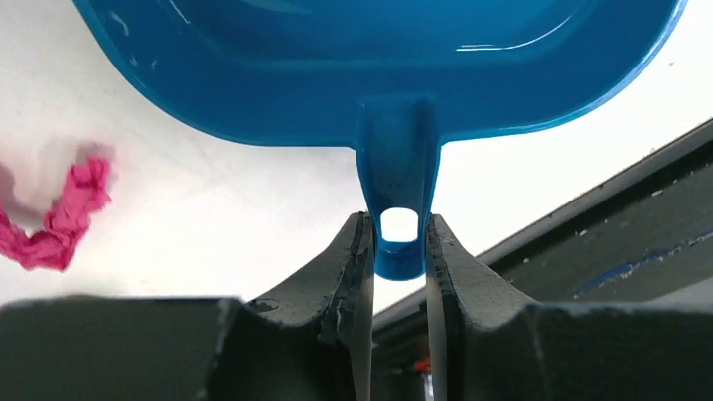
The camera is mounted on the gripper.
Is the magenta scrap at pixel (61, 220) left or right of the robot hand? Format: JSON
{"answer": "left"}
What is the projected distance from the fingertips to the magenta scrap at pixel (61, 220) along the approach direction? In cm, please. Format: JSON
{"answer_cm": 1.9}
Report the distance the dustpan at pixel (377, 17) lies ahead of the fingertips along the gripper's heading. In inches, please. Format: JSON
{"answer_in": 1.4}
